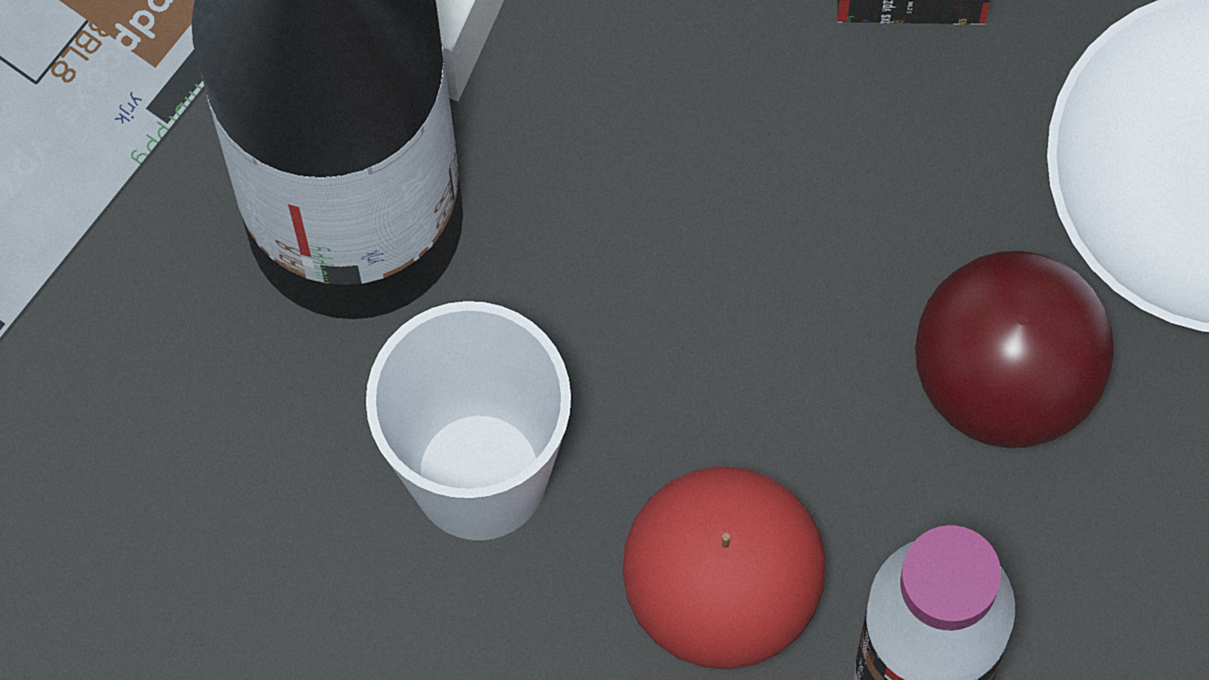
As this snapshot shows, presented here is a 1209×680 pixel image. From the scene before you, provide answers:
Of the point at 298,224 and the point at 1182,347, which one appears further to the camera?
the point at 1182,347

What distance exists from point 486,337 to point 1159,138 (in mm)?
260

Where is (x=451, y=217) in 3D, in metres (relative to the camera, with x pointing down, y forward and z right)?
(-0.042, 1.446, -0.052)

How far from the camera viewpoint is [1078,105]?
1.472 m

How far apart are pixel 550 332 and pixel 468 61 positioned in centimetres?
10.0

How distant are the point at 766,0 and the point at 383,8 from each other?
0.264m

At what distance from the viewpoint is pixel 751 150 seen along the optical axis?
1.491 m

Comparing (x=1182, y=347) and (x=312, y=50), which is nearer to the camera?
(x=312, y=50)

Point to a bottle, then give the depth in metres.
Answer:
(937,611), 1.292 metres

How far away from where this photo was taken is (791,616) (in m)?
1.394

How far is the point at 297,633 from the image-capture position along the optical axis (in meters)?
1.442

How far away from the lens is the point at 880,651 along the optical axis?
1.340 meters

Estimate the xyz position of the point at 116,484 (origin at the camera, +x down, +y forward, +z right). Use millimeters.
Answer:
(50, 1458, -167)

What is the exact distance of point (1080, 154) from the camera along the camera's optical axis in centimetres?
147.4

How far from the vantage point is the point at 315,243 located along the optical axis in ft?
4.577

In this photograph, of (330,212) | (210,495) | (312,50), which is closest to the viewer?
(312,50)

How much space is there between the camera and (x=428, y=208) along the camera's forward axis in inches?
55.30

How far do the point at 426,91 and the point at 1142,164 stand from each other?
0.295 metres
